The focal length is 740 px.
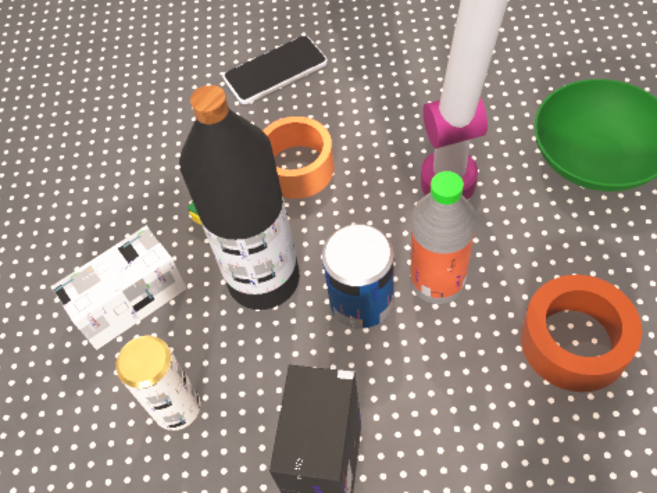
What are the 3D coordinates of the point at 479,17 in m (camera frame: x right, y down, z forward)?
(0.129, -0.196, 0.636)

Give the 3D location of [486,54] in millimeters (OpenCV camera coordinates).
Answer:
(147, -178, 690)

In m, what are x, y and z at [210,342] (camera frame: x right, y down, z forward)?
(-0.135, 0.109, 0.847)

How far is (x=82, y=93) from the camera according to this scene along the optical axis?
1.070 metres

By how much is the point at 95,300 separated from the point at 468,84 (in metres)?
0.454

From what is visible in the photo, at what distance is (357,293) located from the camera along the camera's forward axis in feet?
2.512

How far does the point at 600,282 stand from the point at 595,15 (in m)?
0.469

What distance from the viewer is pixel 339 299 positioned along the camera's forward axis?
79.2cm

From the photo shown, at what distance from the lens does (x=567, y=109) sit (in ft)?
3.133

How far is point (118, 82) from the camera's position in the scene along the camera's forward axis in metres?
1.076

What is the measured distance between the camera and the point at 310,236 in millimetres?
911

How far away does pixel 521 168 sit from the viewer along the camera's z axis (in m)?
0.940

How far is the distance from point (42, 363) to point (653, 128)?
786 mm

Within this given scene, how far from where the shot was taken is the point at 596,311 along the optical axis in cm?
81.5

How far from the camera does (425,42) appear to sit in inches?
42.08
